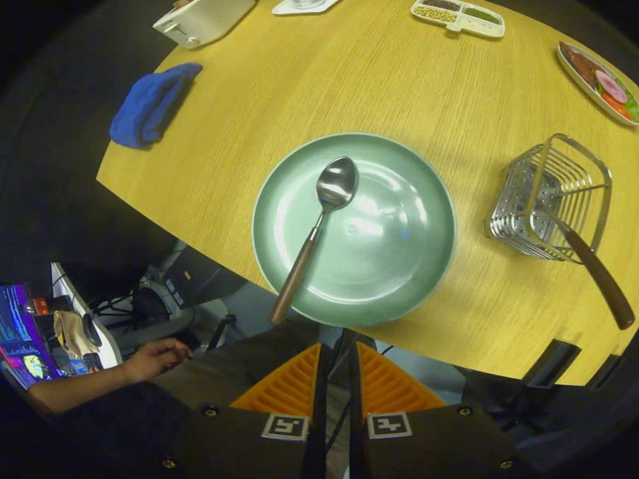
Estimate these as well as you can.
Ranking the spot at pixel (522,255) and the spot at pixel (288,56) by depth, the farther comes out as the spot at pixel (288,56).
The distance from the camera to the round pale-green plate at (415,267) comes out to 22.4 cm.
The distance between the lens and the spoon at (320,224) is 24.4 cm.
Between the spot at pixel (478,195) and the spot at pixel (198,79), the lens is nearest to the spot at pixel (478,195).
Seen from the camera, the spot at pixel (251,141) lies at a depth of 30.0 cm.
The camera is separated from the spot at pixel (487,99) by 20.8 cm.
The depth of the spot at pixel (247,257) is 28.6 cm.
